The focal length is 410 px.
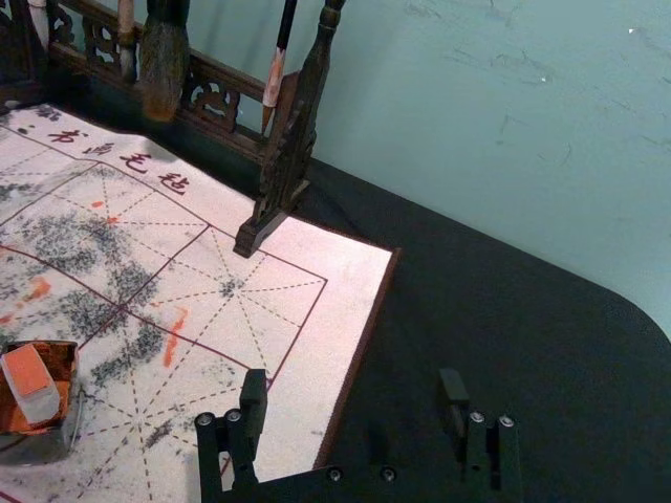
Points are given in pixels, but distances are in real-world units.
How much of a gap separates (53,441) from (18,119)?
0.301 meters

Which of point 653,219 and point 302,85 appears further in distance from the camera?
point 653,219

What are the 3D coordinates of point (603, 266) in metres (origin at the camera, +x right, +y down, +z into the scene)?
(0.272, 0.015, 0.412)

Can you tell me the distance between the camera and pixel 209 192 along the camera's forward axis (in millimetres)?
341

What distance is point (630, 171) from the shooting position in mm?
359

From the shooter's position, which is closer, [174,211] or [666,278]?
[174,211]

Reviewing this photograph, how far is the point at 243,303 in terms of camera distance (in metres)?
0.273

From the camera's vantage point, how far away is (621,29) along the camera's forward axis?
30.9 cm

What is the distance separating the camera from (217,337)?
0.814 feet

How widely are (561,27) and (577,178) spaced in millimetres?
130

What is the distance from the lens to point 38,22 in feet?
1.035

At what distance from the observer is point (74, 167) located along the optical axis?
0.316 meters

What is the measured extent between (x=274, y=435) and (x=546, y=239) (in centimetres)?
33.4

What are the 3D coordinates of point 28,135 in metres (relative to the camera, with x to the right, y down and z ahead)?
(-0.248, -0.095, 0.334)

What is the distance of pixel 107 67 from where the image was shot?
0.325 m

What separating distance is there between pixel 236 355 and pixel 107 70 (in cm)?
25.3

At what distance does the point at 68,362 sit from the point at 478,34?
36.5 centimetres

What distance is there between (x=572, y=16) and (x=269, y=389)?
349 millimetres

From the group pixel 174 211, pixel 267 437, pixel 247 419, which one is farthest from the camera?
pixel 174 211

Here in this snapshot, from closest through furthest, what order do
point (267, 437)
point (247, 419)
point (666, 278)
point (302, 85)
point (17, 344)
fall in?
point (247, 419) < point (17, 344) < point (267, 437) < point (302, 85) < point (666, 278)

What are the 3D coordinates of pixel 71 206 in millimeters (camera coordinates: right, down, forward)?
(-179, -31, 282)

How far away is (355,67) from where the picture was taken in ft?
1.247

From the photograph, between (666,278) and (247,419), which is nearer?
(247,419)
